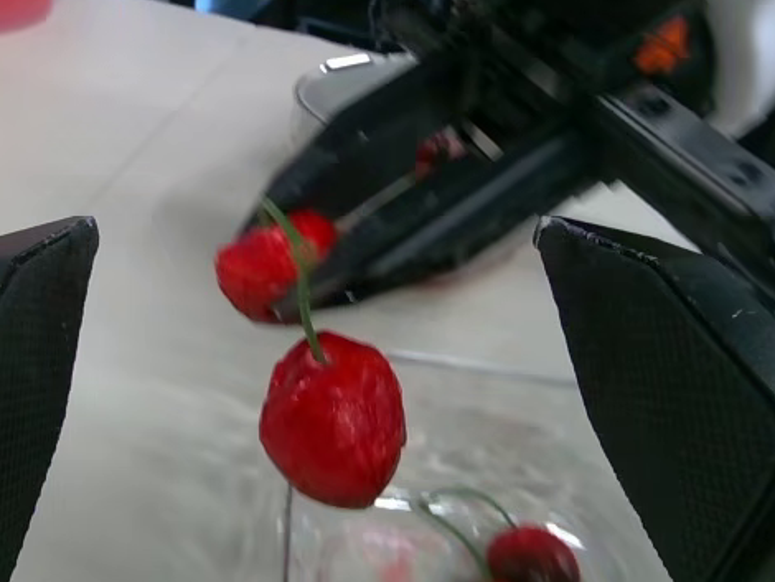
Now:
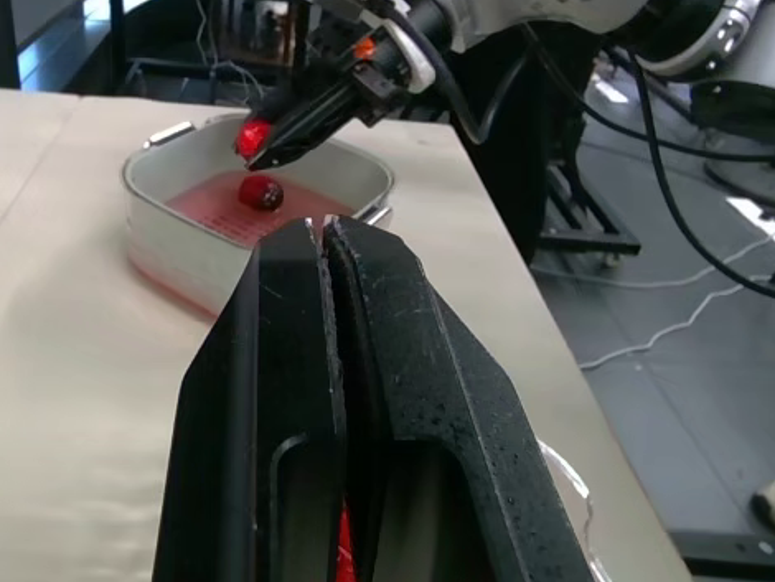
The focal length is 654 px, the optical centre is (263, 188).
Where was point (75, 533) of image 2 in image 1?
[193, 417]
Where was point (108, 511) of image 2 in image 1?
[227, 406]
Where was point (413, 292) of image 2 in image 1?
on the gripper
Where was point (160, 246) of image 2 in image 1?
hidden
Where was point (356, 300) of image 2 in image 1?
on the gripper
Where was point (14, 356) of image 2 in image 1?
[159, 245]
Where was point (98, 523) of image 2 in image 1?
[216, 414]
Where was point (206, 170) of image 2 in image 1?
hidden
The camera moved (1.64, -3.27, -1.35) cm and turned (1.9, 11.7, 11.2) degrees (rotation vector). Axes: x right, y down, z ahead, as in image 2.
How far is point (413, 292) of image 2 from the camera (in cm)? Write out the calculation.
Same point in image 1: it moves with the camera, so can't triangulate
Depth by eye ≈ 7.3 cm
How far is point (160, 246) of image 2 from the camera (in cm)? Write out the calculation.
Same point in image 1: hidden, so can't triangulate
Depth by eye ≈ 38.5 cm
